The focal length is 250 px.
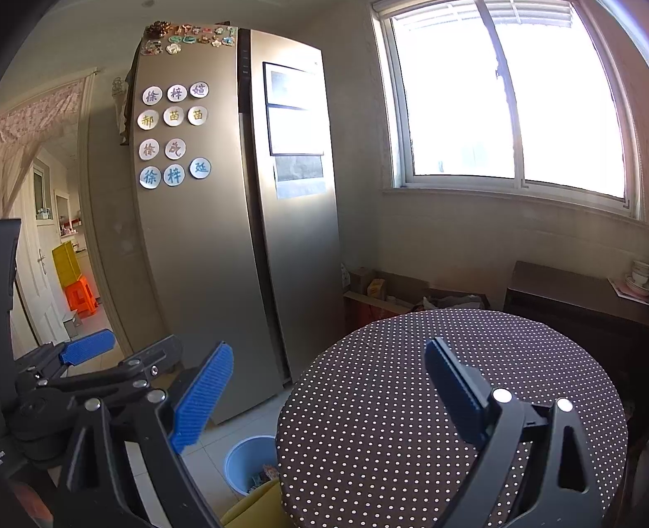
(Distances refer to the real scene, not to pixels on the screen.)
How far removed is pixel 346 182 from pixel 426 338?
1.342 m

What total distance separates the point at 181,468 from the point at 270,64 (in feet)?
3.941

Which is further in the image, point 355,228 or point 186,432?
point 355,228

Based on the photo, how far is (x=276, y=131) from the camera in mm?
911

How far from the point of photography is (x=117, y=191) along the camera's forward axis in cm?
102.5

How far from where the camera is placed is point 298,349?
1.179m

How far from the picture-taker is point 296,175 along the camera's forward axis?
1021mm

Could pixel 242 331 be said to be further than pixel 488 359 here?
Yes

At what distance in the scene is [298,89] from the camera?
0.939m

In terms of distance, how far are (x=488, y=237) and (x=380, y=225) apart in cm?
65.2

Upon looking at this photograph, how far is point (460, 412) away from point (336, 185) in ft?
5.530

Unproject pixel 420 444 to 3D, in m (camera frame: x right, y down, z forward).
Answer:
(0.110, 0.206, 0.221)

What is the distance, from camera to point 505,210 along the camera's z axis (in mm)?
956

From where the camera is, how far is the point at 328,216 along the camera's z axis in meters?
1.190

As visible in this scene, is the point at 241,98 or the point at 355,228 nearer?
the point at 241,98

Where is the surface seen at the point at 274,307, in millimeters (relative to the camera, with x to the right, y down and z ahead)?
(-211, 186, 1057)

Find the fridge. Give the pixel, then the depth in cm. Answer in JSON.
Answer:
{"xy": [226, 244], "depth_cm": 86.0}

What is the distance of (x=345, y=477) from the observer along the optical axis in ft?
0.637
